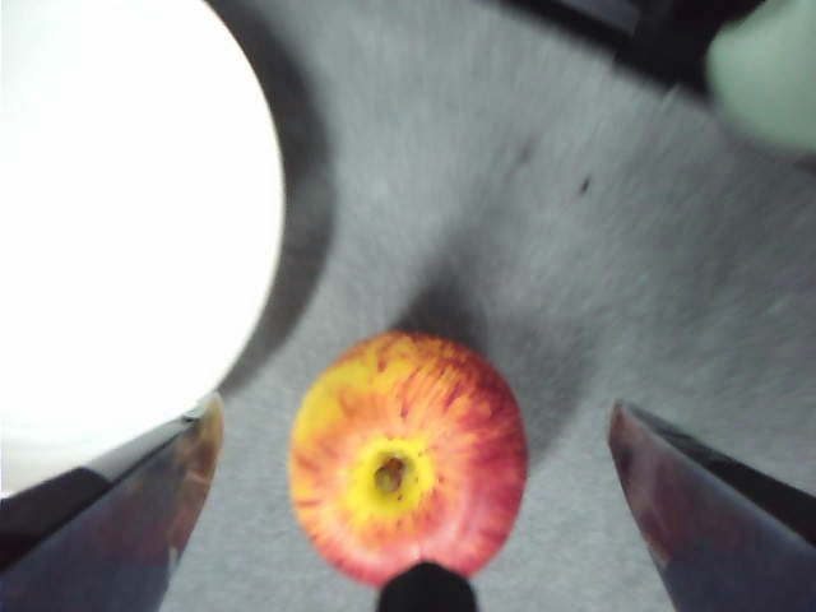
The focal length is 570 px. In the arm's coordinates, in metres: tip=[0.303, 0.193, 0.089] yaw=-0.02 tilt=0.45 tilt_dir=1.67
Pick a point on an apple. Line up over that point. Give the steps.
Apple: at (408, 453)
Going straight down, the gripper lands at: (420, 408)
Offset right in the image ≈ -0.003 m
Offset up in the image ≈ -0.012 m
Image right, in the arm's axes = (cos(yaw), sin(yaw)) = (cos(-0.02), sin(-0.02)) = (1.000, -0.020)
Image up, in the arm's axes = (-sin(yaw), cos(yaw)) = (0.020, 1.000)
Move = offset right × image right + offset up × image up = -0.003 × (1.000, -0.020) + (-0.012) × (0.020, 1.000) = (-0.003, -0.012) m
New position = tip + move = (0.303, 0.193) + (-0.003, -0.012) = (0.300, 0.181) m
Distance to move = √((-0.003)² + (-0.012)²) = 0.012 m
Lined up already (within 0.02 m)? 0.012 < 0.02, so yes
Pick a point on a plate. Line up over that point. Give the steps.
Plate: at (115, 230)
Going straight down, the gripper lands at: (420, 408)
Offset right in the image ≈ -0.119 m
Offset up in the image ≈ 0.060 m
Image right, in the arm's axes = (cos(yaw), sin(yaw)) = (cos(-0.02), sin(-0.02)) = (1.000, -0.020)
Image up, in the arm's axes = (-sin(yaw), cos(yaw)) = (0.020, 1.000)
Move = offset right × image right + offset up × image up = -0.119 × (1.000, -0.020) + 0.060 × (0.020, 1.000) = (-0.118, 0.062) m
New position = tip + move = (0.303, 0.193) + (-0.118, 0.062) = (0.185, 0.255) m
Distance to move = √((-0.118)² + 0.062²) = 0.133 m
Lined up already (within 0.02 m)? 0.133 ≥ 0.02, so no
